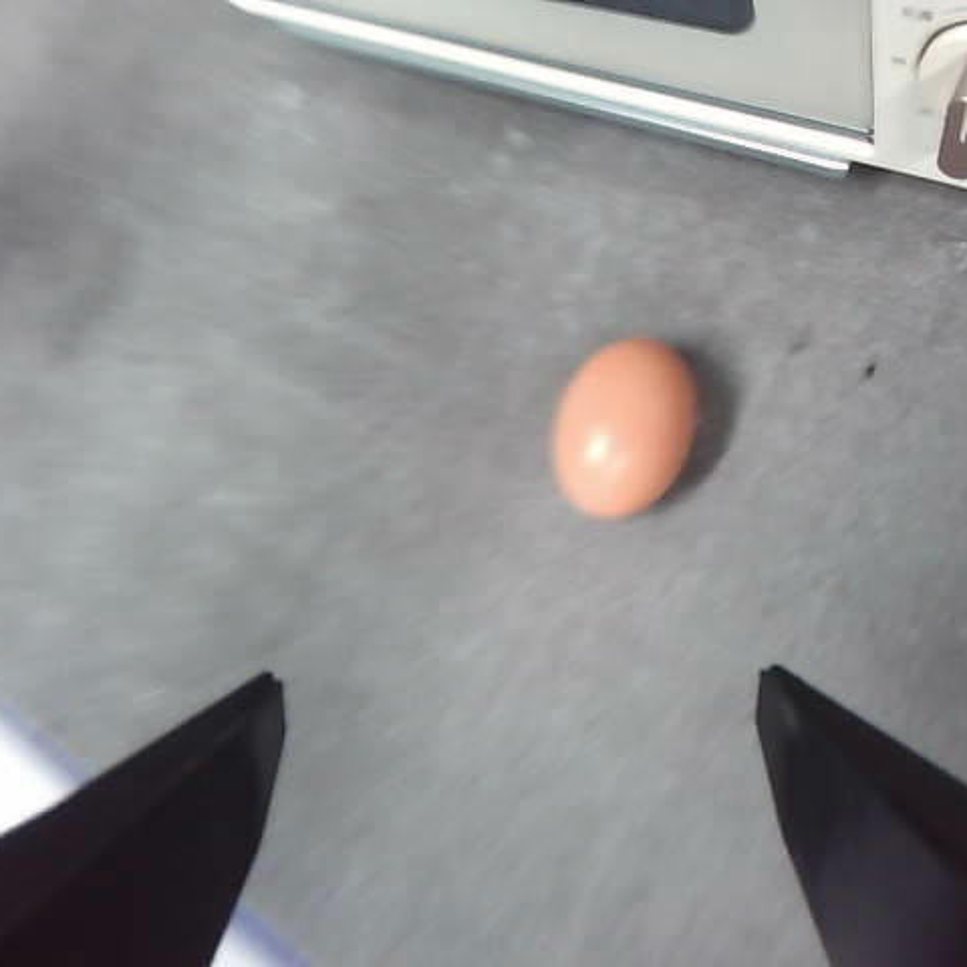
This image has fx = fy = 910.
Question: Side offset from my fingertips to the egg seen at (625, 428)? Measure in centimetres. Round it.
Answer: 3 centimetres right.

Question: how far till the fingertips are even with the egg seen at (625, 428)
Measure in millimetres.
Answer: 161 millimetres.

